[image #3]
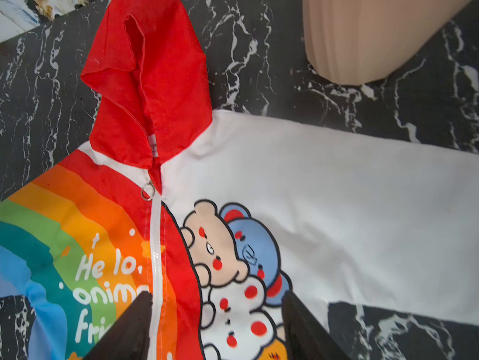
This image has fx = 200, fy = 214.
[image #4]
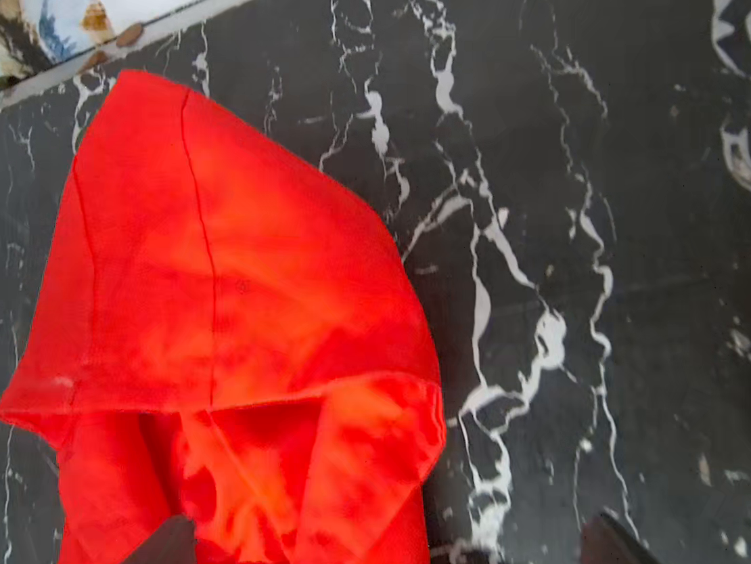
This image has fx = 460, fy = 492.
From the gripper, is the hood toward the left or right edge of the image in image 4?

Left

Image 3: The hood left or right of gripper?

Left

